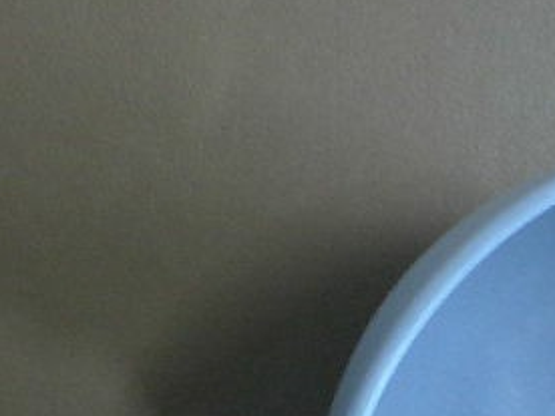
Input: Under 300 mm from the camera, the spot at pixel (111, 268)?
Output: Yes.
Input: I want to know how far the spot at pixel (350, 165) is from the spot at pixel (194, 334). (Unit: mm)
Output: 46 mm.
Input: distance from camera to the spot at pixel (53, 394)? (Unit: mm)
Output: 187 mm.
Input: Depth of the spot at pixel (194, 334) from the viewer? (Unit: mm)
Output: 190 mm.
